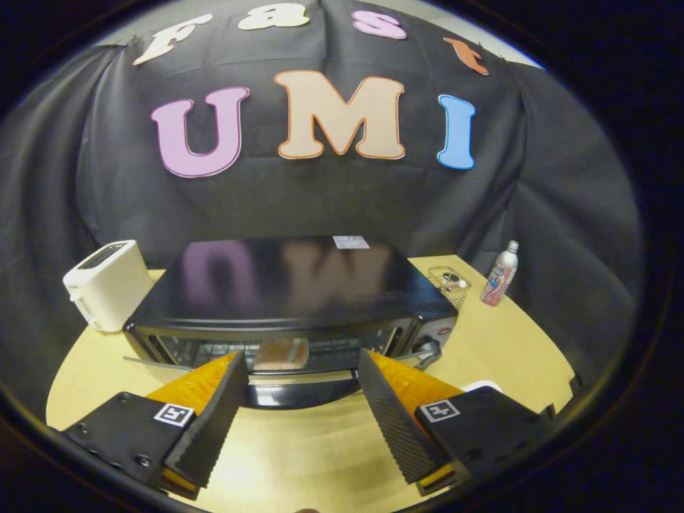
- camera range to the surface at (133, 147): 40.1cm
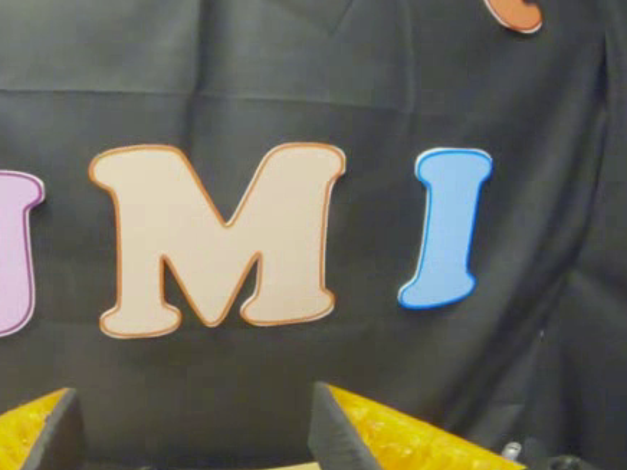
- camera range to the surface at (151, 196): 59.1cm
